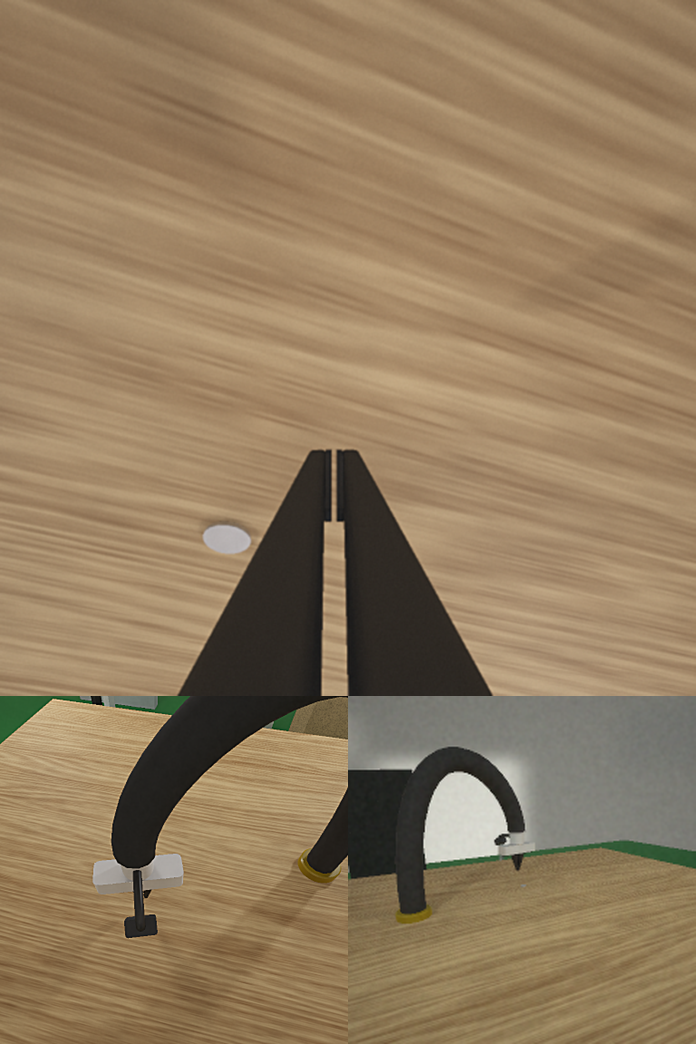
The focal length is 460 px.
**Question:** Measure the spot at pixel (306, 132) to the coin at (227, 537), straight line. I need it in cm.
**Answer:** 16.4

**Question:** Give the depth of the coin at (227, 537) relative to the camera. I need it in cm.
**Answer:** 19.8

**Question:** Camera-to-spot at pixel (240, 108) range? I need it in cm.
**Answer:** 11.1

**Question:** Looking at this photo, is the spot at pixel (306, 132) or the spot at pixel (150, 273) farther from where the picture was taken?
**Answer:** spot at pixel (150, 273)

